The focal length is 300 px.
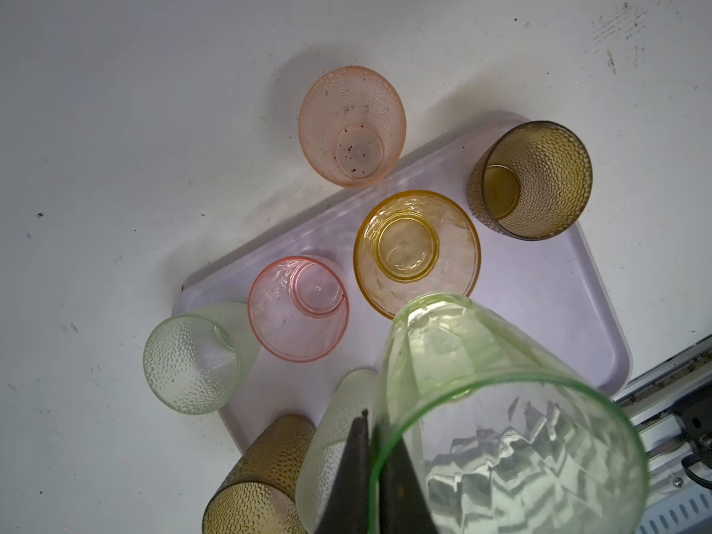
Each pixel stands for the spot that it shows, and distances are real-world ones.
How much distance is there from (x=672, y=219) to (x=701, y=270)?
5.5 cm

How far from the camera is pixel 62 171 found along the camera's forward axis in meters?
0.307

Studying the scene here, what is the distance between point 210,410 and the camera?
9.28 inches

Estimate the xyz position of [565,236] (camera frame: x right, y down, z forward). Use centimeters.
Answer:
(19.5, -2.7, 26.8)

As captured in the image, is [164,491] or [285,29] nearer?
[285,29]

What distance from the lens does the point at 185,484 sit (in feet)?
1.121

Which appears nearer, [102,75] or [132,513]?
[102,75]

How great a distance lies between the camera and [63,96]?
29.7 centimetres

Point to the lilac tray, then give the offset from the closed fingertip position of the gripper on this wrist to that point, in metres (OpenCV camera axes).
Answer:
(548, 300), offset (0.180, -0.019, 0.182)

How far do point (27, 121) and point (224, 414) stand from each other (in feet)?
1.065

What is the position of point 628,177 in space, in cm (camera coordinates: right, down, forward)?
(25.1, -7.7, 26.0)

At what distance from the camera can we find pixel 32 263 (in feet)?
1.059

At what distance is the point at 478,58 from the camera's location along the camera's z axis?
10.18 inches

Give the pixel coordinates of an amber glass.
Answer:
(417, 253)

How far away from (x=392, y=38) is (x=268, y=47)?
0.113 metres

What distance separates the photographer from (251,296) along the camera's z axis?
8.70 inches

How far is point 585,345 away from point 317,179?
298mm

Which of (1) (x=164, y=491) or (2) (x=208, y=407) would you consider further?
(1) (x=164, y=491)

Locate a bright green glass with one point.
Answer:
(501, 416)

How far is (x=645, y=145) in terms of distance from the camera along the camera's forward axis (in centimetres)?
25.5
